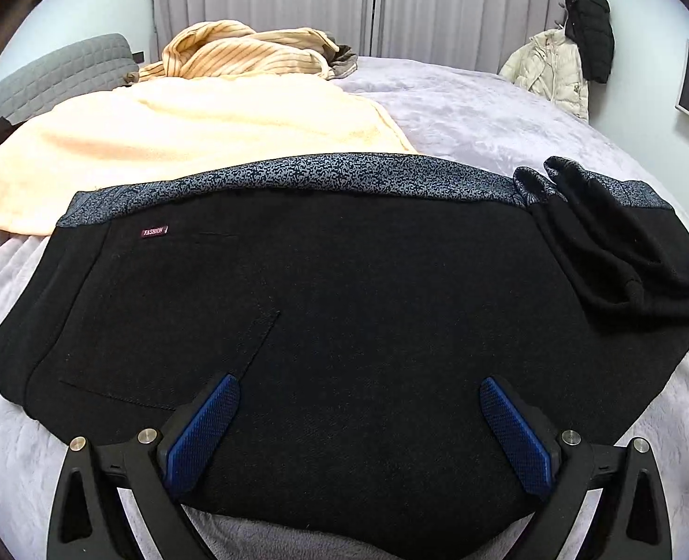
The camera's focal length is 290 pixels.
[request] Measure the surface at (237, 487) to the surface at (376, 97), straight line. No need to be exact. Use a full sentence.
[reply] The direct distance between the surface at (237, 487) and the surface at (376, 97) works out to 483 mm.
[request] From the camera's viewpoint, is the surface at (135, 188) closer in than the surface at (237, 487)?
[reply] nope
[request] The surface at (376, 97) and the surface at (517, 369): which one is nearer to the camera? Use a full sentence.
[reply] Between the surface at (376, 97) and the surface at (517, 369), the lens is nearest to the surface at (517, 369).
[request] Camera distance of the surface at (414, 46)? No need to be exact. Use a full sentence.
[reply] The surface at (414, 46) sits 1229 mm from the camera.
[request] the depth at the surface at (564, 365)? No need to be exact. Use a full sentence.
[reply] In camera coordinates, the surface at (564, 365) has a depth of 96 mm.
